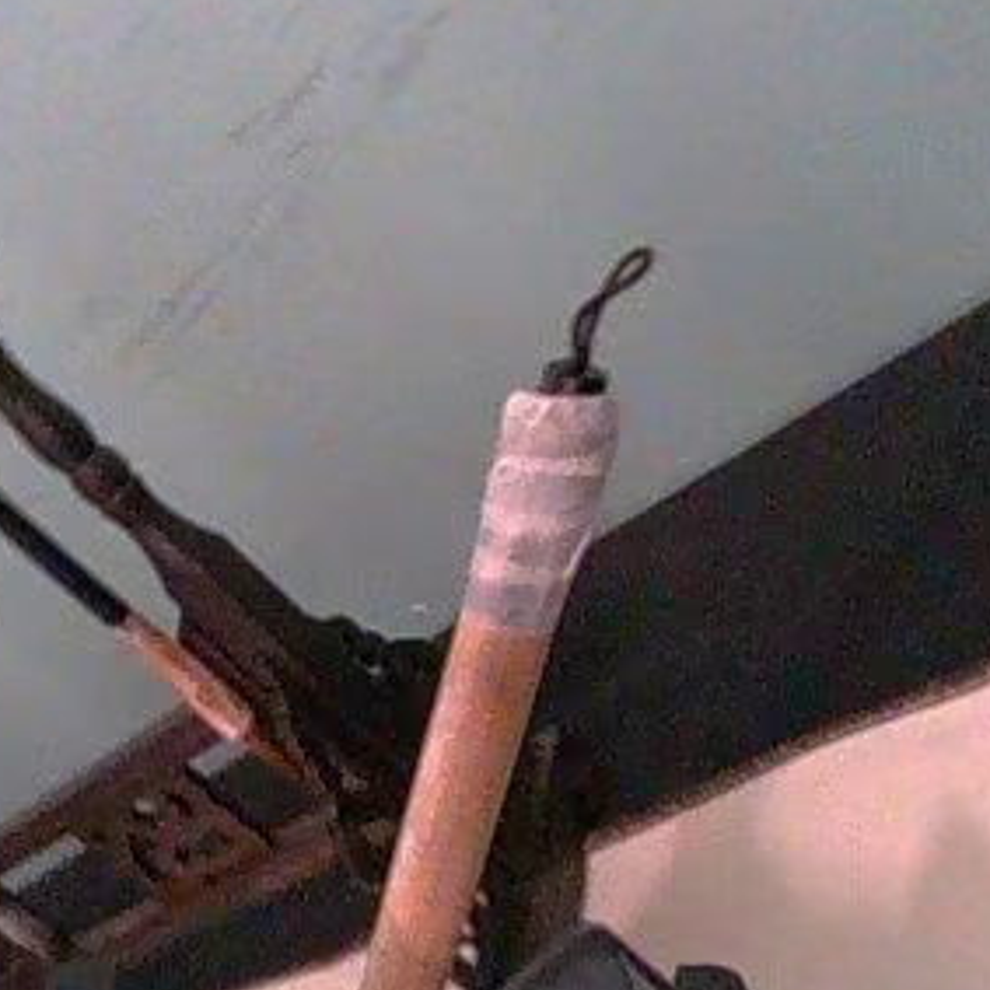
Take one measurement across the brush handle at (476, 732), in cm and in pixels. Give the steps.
Physical size: about 1.3 cm
Edges: (430, 721), (518, 743)
Apparent size = sqrt((518 - 430)^2 + (743 - 721)^2) = 91 px
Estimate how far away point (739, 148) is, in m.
0.396
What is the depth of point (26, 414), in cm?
29.0
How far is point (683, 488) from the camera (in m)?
0.462
